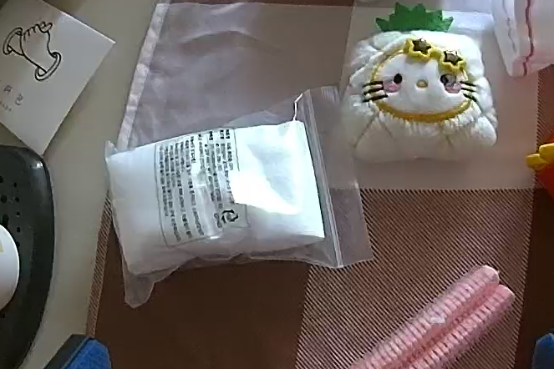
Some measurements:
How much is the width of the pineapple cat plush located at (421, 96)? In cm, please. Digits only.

6.7

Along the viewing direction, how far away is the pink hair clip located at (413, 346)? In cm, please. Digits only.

21.5

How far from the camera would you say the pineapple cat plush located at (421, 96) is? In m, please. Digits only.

0.226

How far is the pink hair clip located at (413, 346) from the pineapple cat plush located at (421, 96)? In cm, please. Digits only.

11.1

